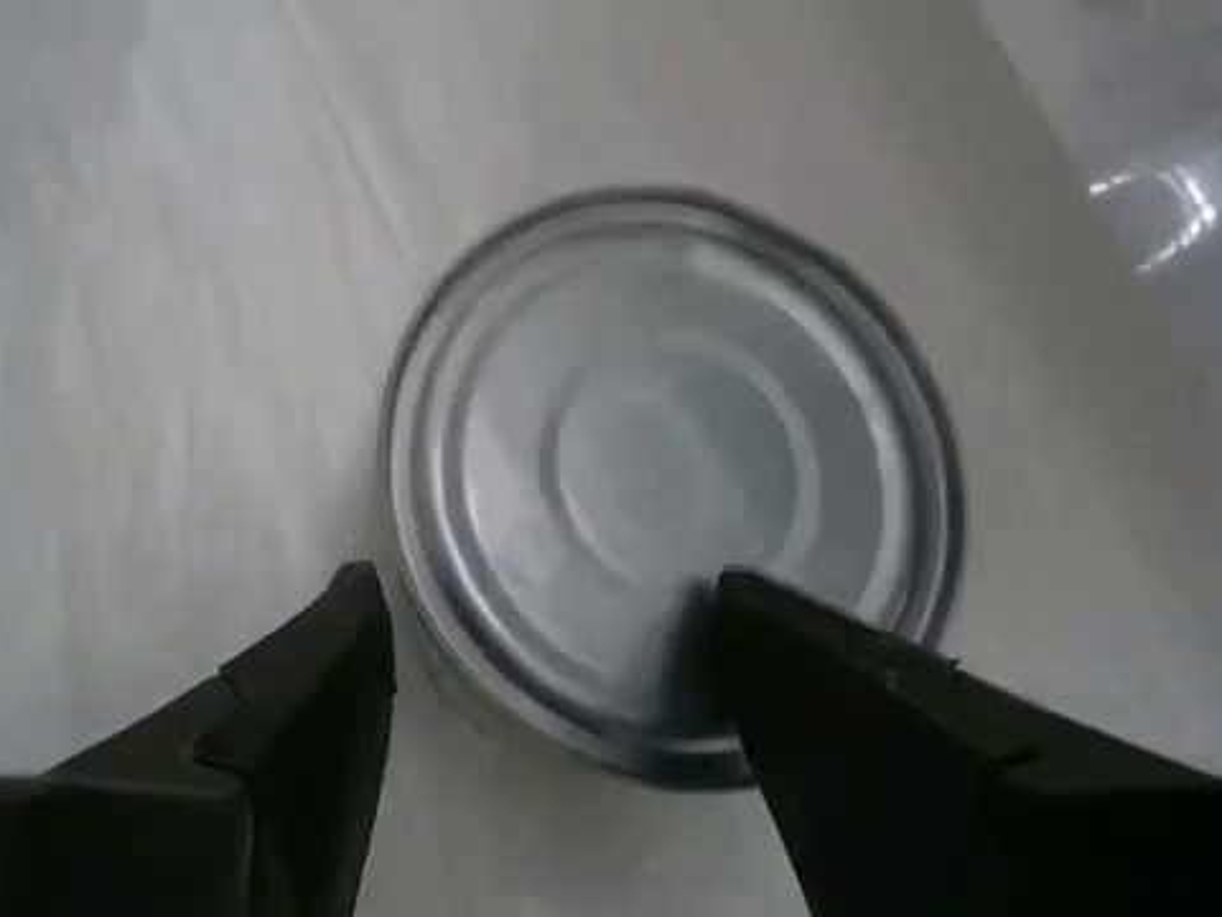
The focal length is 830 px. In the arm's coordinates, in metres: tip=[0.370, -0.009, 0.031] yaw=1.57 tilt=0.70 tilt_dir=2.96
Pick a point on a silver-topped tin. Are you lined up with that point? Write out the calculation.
Silver-topped tin: pixel (675, 472)
Where the gripper would land if lowered straight down: (571, 604)
Gap right in the image ≈ 0.016 m
Gap up in the image ≈ 0.019 m
Image right, in the arm's axes = (cos(yaw), sin(yaw)) = (cos(1.57), sin(1.57)) = (0.001, 1.000)
Image up, in the arm's axes = (-sin(yaw), cos(yaw)) = (-1.000, 0.001)
Move = gap right × image right + gap up × image up = 0.016 × (0.001, 1.000) + 0.019 × (-1.000, 0.001) = (-0.019, 0.016) m
Target = tip + move = (0.370, -0.009) + (-0.019, 0.016) = (0.351, 0.007) m
Length of the move = √((-0.019)² + 0.016²) = 0.025 m
Lined up (within 0.02 m)? 0.025 ≥ 0.02, so no
